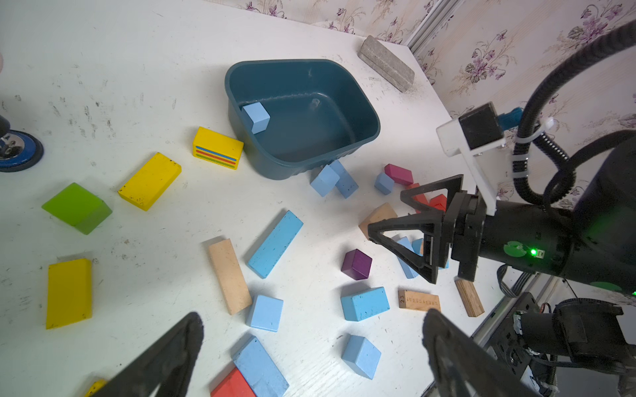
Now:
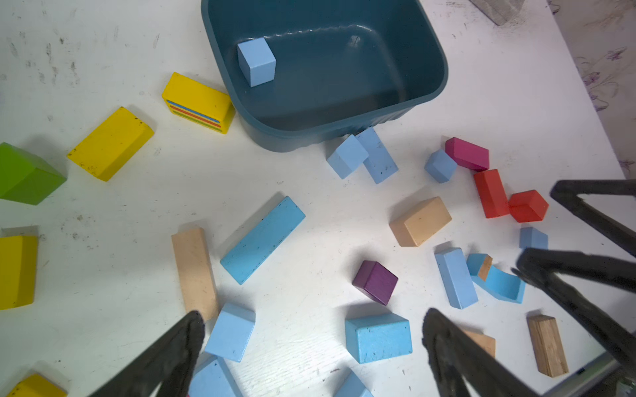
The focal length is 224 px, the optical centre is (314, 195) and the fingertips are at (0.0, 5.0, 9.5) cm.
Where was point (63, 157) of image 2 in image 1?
[108, 194]
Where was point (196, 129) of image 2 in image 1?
[213, 167]
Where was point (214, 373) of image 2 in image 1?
[255, 348]
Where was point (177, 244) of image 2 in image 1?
[212, 253]
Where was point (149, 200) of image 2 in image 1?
[183, 223]
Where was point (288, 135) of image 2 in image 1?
[291, 165]
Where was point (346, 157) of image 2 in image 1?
[326, 180]
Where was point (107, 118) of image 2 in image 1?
[148, 161]
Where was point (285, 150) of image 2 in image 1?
[282, 178]
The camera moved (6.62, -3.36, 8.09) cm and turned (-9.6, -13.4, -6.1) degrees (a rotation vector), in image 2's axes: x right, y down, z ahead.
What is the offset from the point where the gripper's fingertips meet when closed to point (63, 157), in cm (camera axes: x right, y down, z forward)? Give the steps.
Same point in image 1: (108, 194)
Lens distortion: small
Without the rotation = (108, 194) rotated by (9.6, 13.4, 6.1) degrees = (189, 143)
Disparity in x = 189 - 63 = 126 px
Pixels from centre = 189 - 314 = -125 px
Depth = (focal length * move right - pixels from centre * move ahead) / disparity = (224 * 6.62 - (-125) * 8.09) / 126 = (1482.88 - (-1011.25)) / 126 = 2494.13 / 126 = 19.8 cm
Right of the camera ≈ -22.3 cm
Down from the camera ≈ -3.1 cm
From the fingertips = (right, down, depth) - fingertips = (-22.3, -3.1, 19.8) - (0.0, 5.0, 9.5) = (-22.3, -8.1, 10.3) cm
Between the fingers? no
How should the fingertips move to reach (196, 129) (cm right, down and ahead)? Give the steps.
Same point in image 1: (213, 167)
Lens distortion: small
Without the rotation = (213, 167) rotated by (9.6, 13.4, 6.1) degrees = (274, 123)
Disparity in x = 274 - 196 = 78 px
Pixels from centre = 274 - 314 = -40 px
Depth = (focal length * move right - pixels from centre * move ahead) / disparity = (224 * 6.62 - (-40) * 8.09) / 78 = (1482.88 - (-323.6)) / 78 = 1806.48 / 78 = 23.2 cm
Right of the camera ≈ -12.2 cm
Down from the camera ≈ -6.4 cm
From the fingertips = (right, down, depth) - fingertips = (-12.2, -6.4, 23.2) - (0.0, 5.0, 9.5) = (-12.2, -11.4, 13.7) cm
Between the fingers? no
